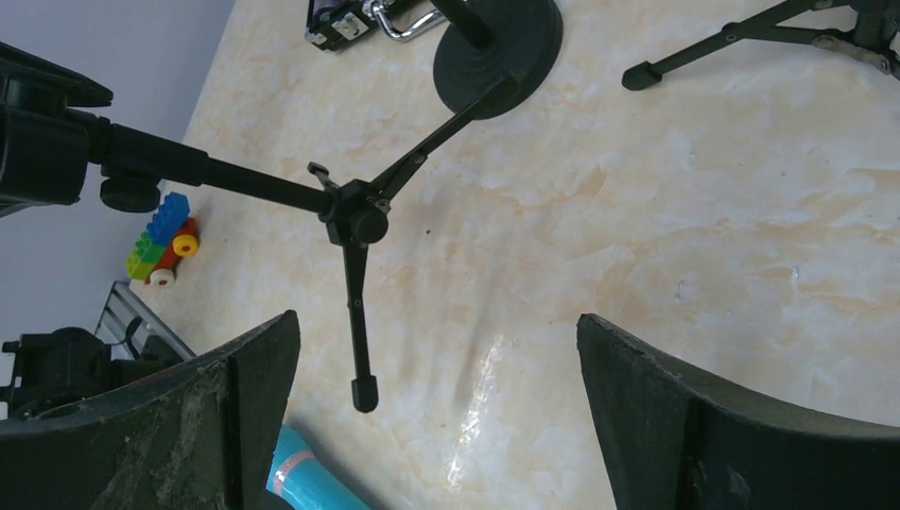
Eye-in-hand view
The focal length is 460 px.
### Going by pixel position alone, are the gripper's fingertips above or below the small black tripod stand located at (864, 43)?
Below

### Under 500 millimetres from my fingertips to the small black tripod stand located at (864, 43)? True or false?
True

